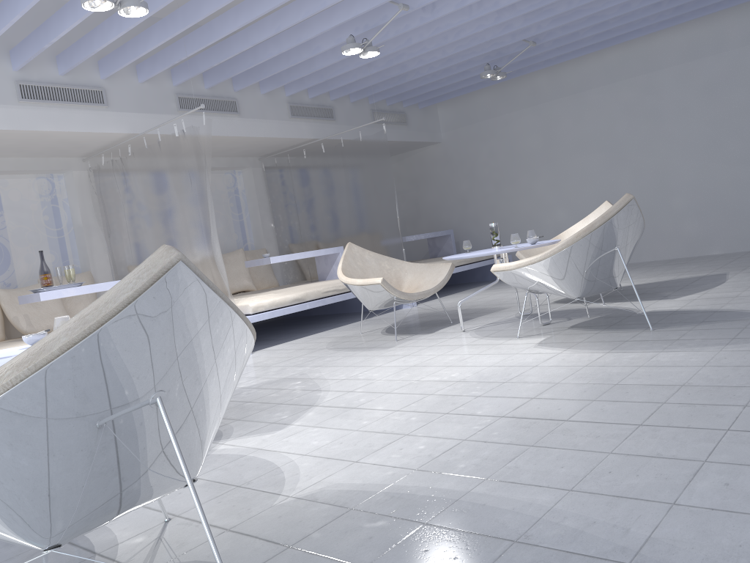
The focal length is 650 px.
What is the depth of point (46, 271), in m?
4.97
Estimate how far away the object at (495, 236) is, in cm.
460.4
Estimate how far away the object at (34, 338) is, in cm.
234.0
